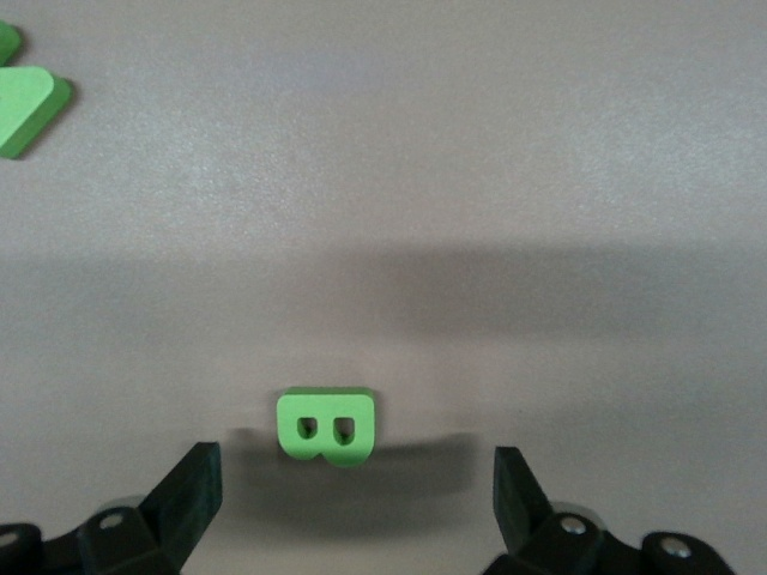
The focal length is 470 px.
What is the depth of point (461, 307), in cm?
15.1
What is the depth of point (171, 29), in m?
0.14
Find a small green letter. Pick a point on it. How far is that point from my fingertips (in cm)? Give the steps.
Where the fingertips would meet: pixel (358, 468), depth ≈ 16.4 cm
Small green letter: pixel (328, 422), depth ≈ 14.8 cm
Forward = object depth − fingertip depth = 14.8 − 16.4 = -1.6 cm
Right of the fingertips ≈ -0.8 cm
Down from the fingertips ≈ -2.1 cm
Total distance = √(forward² + right² + down²) = √((-1.6)² + (-0.8)² + (-2.1)²) = 2.8 cm
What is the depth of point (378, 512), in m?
0.16
